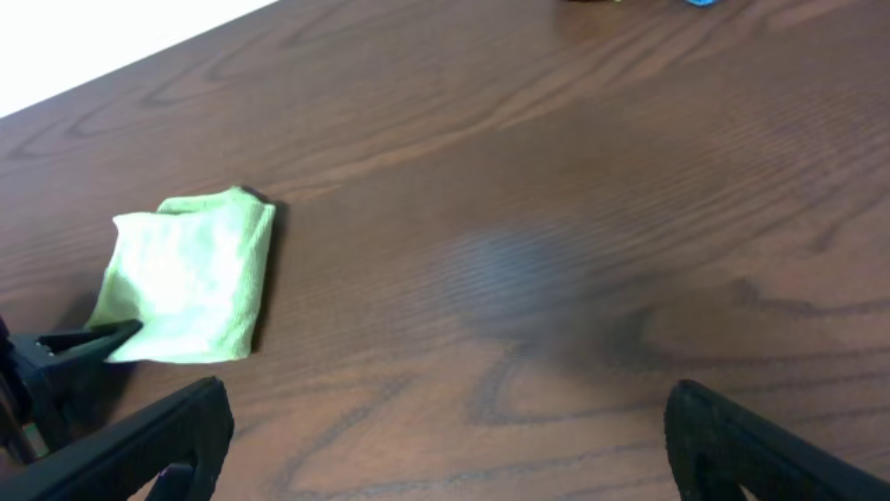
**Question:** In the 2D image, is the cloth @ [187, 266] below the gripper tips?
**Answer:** no

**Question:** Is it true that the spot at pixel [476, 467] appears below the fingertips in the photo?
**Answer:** yes

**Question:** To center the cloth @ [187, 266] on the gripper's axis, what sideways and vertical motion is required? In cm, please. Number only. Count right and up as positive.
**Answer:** (-20, -9)

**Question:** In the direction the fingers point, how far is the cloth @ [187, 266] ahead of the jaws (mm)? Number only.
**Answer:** 246

